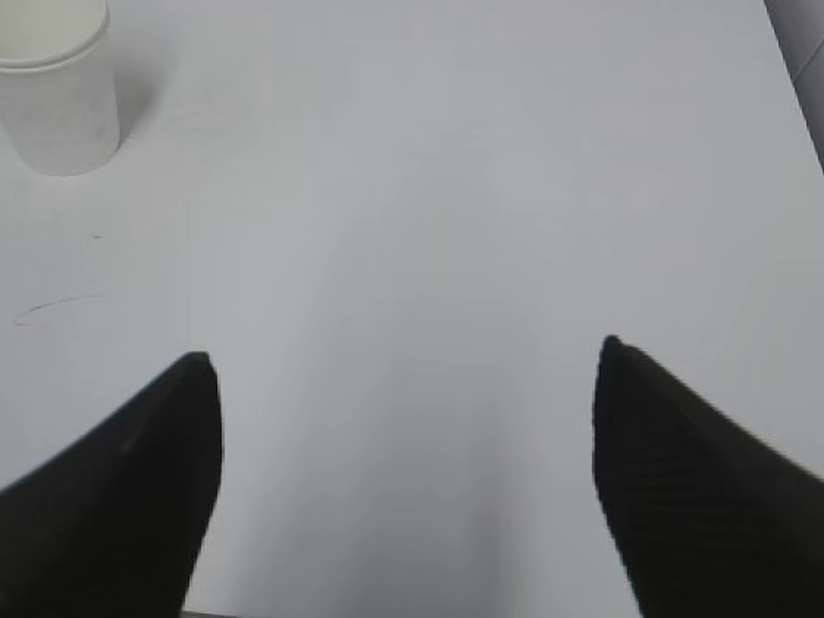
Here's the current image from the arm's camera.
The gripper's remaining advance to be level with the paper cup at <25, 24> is 287 millimeters.
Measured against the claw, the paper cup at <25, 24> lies left.
